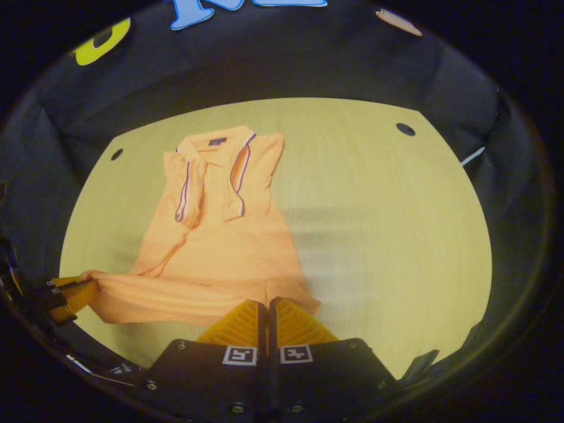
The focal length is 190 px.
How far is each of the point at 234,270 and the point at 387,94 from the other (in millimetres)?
654

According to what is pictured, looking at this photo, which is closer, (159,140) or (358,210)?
(358,210)

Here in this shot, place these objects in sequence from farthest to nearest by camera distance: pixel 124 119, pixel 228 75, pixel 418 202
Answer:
pixel 124 119 → pixel 228 75 → pixel 418 202

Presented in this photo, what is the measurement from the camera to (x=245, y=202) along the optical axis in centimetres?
28.6

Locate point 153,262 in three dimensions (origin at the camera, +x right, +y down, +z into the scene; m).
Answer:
(-0.194, 0.088, 0.228)

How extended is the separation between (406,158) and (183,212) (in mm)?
436

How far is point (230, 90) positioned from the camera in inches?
16.32

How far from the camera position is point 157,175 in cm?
33.8

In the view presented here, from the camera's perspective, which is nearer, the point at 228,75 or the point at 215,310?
the point at 215,310

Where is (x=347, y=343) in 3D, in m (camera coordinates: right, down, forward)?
(0.034, 0.072, 0.066)

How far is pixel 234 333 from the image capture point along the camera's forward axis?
82mm

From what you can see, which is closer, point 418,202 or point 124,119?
point 418,202

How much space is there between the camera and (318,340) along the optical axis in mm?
77

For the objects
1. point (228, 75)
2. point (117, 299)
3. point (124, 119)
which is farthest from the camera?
point (124, 119)

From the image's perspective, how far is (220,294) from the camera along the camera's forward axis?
0.647 ft

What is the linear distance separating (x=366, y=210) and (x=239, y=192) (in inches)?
7.96

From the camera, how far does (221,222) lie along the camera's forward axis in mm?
273

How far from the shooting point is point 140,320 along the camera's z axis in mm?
175

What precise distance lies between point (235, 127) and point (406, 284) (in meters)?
0.481

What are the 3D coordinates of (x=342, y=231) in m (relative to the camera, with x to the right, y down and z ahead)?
(0.087, 0.032, 0.258)

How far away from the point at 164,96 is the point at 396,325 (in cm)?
79.6

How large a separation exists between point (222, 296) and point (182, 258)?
0.325 ft

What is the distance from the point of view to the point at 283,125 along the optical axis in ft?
1.284
